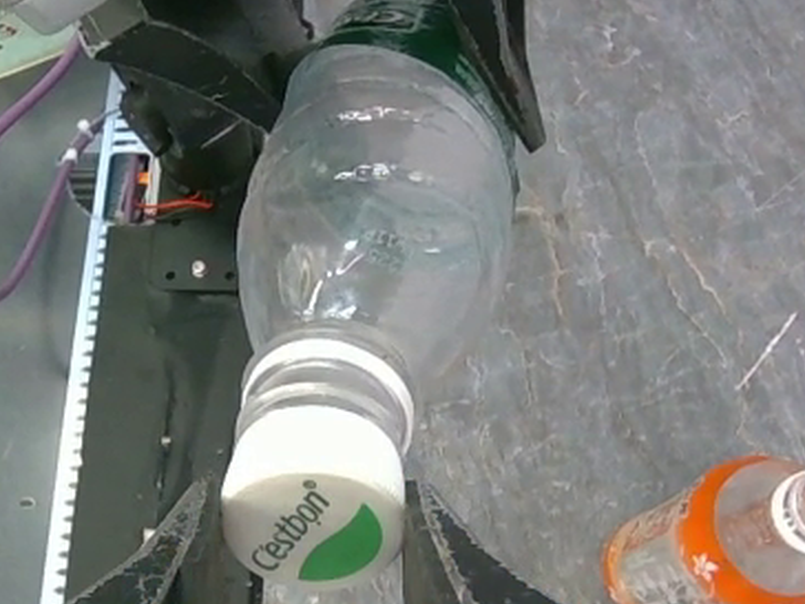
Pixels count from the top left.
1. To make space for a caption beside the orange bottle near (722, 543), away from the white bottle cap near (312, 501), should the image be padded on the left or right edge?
right
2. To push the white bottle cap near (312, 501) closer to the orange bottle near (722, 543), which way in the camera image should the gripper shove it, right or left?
right
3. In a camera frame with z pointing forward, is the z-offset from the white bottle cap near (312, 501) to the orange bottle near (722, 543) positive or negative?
positive
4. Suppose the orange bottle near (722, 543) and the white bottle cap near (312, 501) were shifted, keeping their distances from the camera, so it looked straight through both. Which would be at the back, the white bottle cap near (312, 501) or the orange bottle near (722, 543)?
the orange bottle
